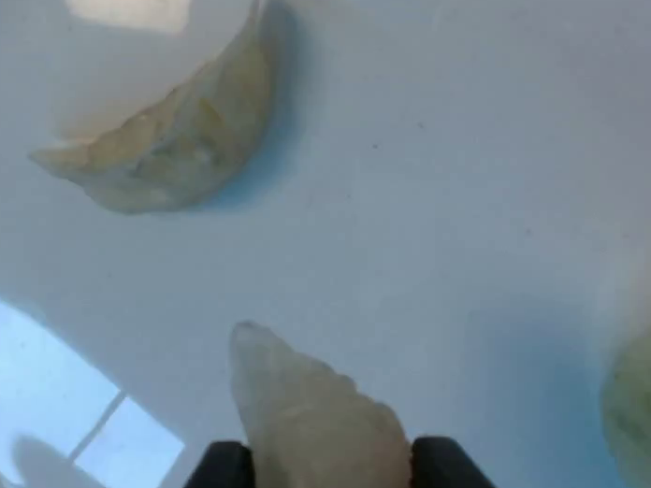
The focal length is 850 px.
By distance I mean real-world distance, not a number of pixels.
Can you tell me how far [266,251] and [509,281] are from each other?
55 millimetres

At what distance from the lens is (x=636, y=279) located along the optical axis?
0.187m

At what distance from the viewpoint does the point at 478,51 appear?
18.1 centimetres

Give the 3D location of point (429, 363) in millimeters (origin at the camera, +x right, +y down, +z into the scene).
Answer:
(24, 28, 197)

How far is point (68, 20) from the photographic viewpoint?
0.620 feet

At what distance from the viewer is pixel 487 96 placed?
18.3cm

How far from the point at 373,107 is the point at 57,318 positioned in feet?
0.301

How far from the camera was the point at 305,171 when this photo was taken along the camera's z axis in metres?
0.190

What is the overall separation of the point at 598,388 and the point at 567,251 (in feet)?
0.109

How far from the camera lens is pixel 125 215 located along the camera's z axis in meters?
0.197

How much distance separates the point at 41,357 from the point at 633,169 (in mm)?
144

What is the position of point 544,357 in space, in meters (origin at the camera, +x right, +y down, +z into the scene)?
(0.050, 0.026, 0.194)

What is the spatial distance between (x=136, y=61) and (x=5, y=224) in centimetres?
5.1

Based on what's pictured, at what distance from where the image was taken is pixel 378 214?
19.1cm

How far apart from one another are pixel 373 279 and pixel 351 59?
49 mm

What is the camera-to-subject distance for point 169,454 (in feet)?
0.689

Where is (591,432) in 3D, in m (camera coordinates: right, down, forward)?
(0.061, 0.044, 0.198)

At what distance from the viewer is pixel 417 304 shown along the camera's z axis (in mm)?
194
